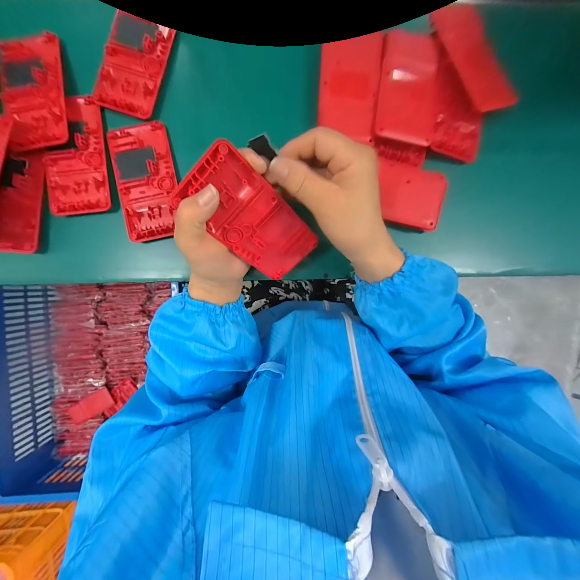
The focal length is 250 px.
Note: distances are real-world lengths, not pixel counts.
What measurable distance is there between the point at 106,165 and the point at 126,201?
0.043 metres

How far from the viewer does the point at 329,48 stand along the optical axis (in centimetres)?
25.8

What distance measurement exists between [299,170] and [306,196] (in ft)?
0.059

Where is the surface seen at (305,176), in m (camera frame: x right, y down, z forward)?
(0.011, -0.081, 0.177)

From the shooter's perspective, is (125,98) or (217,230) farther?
(125,98)

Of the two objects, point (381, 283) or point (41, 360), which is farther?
point (41, 360)

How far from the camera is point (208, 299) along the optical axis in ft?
0.783

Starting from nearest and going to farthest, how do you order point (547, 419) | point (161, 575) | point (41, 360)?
point (161, 575)
point (547, 419)
point (41, 360)

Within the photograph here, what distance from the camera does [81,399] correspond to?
0.748m

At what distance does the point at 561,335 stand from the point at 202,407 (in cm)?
96.8

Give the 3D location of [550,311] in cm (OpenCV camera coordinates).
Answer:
(74.3, 6.1, 71.3)

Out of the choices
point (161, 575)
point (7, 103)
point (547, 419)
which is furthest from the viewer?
point (7, 103)

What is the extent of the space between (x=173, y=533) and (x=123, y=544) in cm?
2.5

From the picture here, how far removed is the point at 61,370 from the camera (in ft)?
2.470

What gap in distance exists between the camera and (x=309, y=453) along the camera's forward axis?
0.171 m

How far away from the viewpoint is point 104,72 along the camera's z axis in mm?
257

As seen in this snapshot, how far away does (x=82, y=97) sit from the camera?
266mm

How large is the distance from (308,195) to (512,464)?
21.1 centimetres

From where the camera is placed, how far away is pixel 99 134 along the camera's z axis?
264 millimetres

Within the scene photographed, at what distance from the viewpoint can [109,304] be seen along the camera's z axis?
31.18 inches

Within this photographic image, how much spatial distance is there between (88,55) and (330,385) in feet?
1.432

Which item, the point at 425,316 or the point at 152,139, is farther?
the point at 152,139

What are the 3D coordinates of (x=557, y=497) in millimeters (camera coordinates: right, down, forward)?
(137, 106, 128)
